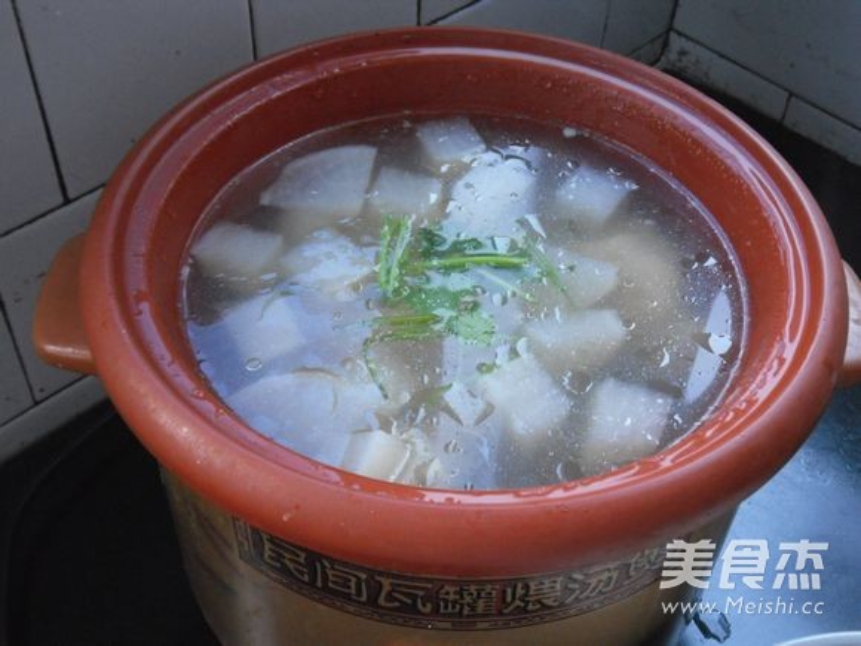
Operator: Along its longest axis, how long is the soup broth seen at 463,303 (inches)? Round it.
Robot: About 8 in, I think.
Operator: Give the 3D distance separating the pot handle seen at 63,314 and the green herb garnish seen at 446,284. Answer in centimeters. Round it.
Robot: My estimate is 14 cm.
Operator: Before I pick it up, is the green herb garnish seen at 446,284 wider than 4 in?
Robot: Nope
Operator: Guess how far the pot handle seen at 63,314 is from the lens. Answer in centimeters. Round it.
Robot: Close to 54 cm.
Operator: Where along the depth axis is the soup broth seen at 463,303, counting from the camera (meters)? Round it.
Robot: The camera is 0.58 m from the soup broth seen at 463,303.
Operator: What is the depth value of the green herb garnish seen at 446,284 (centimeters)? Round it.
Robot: 58 cm, roughly.
